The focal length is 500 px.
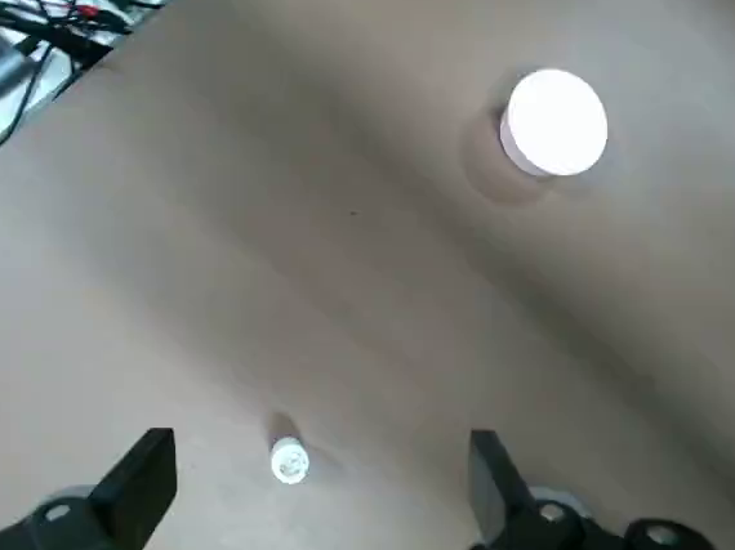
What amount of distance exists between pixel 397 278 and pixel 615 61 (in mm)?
400

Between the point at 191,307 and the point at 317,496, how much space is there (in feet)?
0.748

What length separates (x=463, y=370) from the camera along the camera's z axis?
54.4cm

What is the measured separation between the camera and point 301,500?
0.495 meters

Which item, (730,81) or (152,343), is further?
(730,81)

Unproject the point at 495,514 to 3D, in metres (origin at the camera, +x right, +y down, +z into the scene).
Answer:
(0.029, 0.053, 0.112)

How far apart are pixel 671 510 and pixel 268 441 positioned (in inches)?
18.27

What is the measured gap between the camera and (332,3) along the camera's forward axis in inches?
22.06

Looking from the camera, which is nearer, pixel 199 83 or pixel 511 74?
pixel 199 83

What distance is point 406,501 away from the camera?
0.516 metres

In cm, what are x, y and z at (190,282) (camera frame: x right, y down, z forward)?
(-17.8, 0.8, 49.5)

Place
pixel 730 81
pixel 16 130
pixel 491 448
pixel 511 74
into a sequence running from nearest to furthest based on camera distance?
pixel 491 448
pixel 16 130
pixel 511 74
pixel 730 81

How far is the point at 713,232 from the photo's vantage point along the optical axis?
2.070ft

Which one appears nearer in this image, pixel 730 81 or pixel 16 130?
pixel 16 130

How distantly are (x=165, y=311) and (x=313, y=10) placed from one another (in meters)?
0.366

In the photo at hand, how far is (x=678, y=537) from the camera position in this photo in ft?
0.292

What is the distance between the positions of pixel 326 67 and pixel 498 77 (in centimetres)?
20.4

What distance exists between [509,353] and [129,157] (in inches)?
17.80

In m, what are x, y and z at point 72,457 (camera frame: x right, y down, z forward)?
(-0.276, 0.171, 0.456)

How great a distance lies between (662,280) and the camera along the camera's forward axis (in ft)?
1.995

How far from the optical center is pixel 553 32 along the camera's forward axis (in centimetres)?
61.6

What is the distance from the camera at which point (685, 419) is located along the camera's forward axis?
1.946 feet

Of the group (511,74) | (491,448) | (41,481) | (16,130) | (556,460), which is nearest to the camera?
(491,448)
